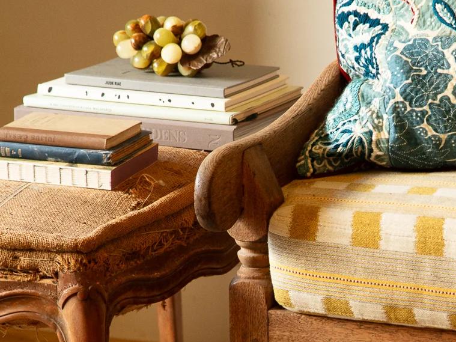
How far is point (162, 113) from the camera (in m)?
3.849
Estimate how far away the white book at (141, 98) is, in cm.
385.5
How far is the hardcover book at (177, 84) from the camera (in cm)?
387.1
